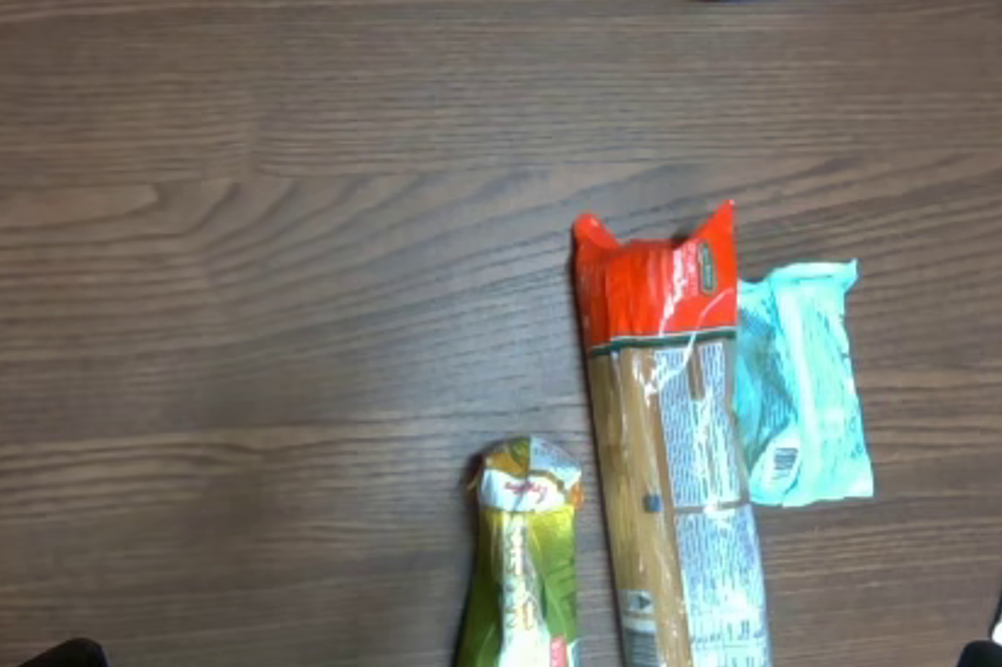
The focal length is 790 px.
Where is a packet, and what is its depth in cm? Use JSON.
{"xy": [655, 286], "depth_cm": 37.2}
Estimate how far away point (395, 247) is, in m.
0.404
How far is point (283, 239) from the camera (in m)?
0.396
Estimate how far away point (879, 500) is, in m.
0.437
